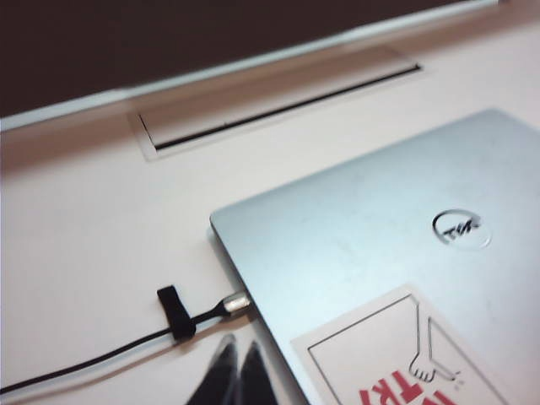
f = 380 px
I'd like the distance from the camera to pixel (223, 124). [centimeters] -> 45.7
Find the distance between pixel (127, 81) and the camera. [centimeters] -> 49.7
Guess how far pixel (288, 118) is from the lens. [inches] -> 18.0
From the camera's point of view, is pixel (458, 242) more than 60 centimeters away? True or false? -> false
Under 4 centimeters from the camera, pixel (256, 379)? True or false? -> false
